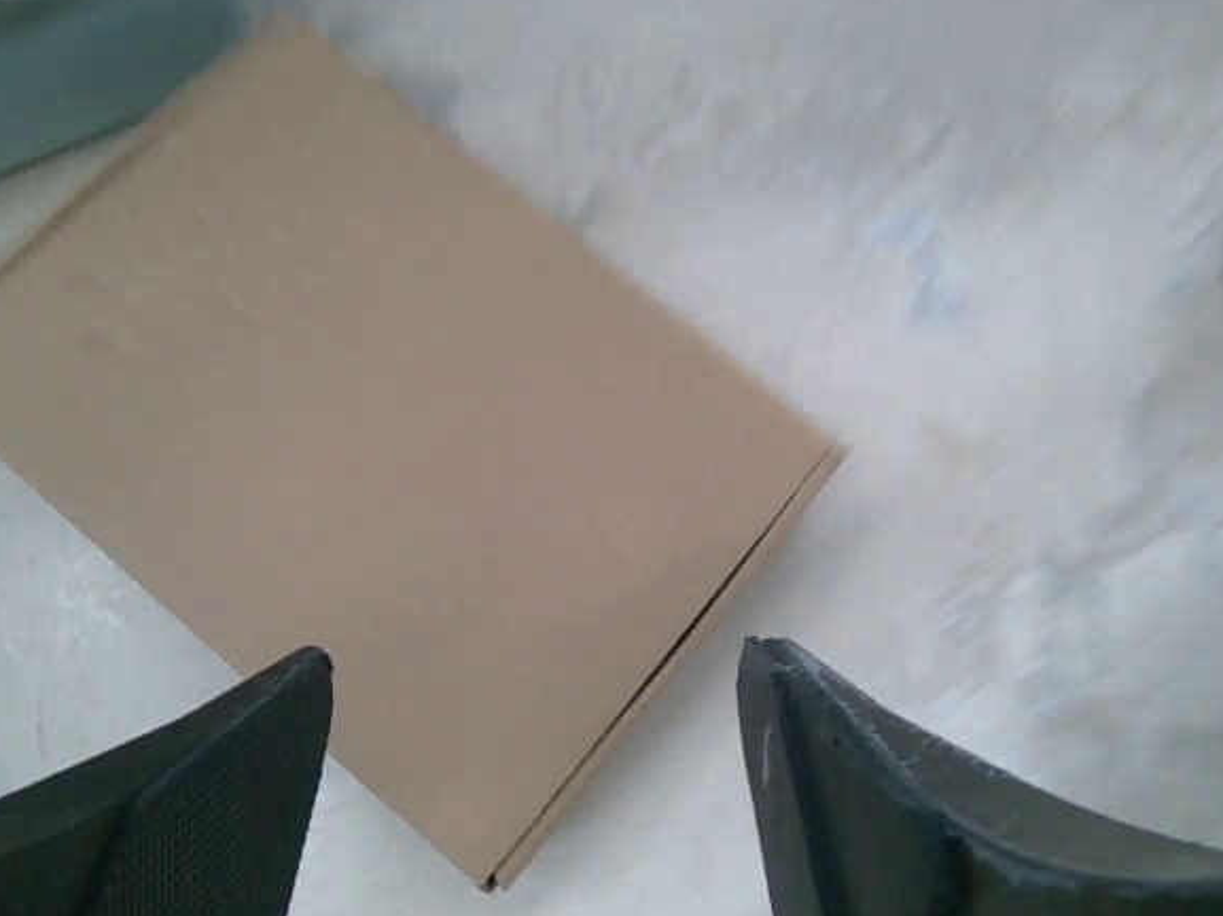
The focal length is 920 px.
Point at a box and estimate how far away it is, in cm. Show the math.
Position in the image: (405, 448)
Edges: (99, 180), (664, 670)
Apparent span = √((664 - 99)² + (670 - 180)²) = 748 px
Physical span ≈ 25.4 cm
Distance from the camera = focal length × physical span / apparent span = 920 × 25.4 / 748 = 31.2 cm
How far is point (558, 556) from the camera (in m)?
0.293
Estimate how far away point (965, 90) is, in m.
0.411
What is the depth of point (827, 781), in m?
0.115
